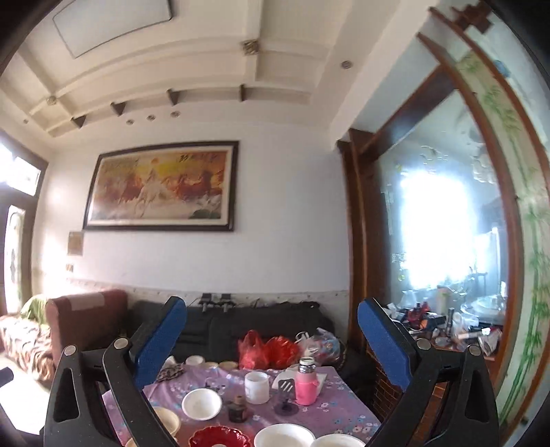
Depth of the spot at <274, 331> from the viewer (m)? Just the number.
1.65
Depth of the spot at <190, 127> from the viewer (m)? Just the number.
2.15
Depth of the spot at <257, 308> from the viewer (m)? Just the number.
1.84
Depth of the spot at <344, 277> from the viewer (m)? Just the number.
2.10
Depth of the spot at <185, 231> from the viewer (m)? Just the number.
1.98
Depth of the spot at <310, 190> from the viewer (m)? Just the number.
2.20
depth of the spot at <225, 232>
(Unit: m) Just the number.
2.02
Measure the spot at <344, 277> to the spot at <185, 231>, straight line. (Unit: m) Just the number.
1.69
